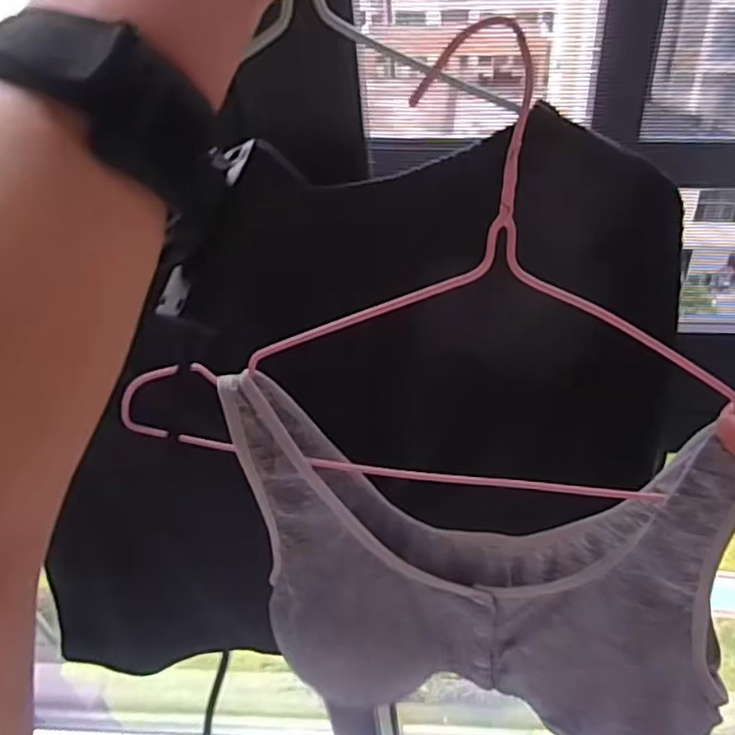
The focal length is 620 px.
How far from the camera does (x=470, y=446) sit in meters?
0.519

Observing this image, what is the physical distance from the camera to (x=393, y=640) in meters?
0.400

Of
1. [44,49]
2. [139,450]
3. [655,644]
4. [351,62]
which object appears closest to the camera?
[44,49]

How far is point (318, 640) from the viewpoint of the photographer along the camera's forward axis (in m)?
0.407

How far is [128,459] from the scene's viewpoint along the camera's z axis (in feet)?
1.586

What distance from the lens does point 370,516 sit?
0.389 meters

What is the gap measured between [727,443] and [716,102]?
562 mm

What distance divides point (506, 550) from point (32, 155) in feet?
1.063

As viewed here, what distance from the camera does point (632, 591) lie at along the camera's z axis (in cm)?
33.6

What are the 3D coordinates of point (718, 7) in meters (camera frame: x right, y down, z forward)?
(0.372, -0.375, 0.628)

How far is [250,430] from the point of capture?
0.347 meters

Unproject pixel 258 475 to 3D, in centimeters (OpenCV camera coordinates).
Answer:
(-5.9, 6.3, 36.0)

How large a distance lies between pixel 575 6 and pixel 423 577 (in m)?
0.373

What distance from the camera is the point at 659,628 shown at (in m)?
0.333

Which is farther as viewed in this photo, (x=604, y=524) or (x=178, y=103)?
(x=604, y=524)

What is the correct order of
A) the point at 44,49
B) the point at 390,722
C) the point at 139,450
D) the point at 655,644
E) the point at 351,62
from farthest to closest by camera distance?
the point at 390,722
the point at 139,450
the point at 351,62
the point at 655,644
the point at 44,49

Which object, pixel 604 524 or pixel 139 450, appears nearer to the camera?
pixel 604 524

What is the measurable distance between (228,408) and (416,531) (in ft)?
0.474

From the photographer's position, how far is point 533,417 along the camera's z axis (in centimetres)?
50.9

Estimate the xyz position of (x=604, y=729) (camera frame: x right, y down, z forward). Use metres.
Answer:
(0.160, 0.244, 0.385)

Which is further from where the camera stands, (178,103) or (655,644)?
(655,644)

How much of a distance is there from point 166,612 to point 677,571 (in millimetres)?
429

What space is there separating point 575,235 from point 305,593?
0.287m
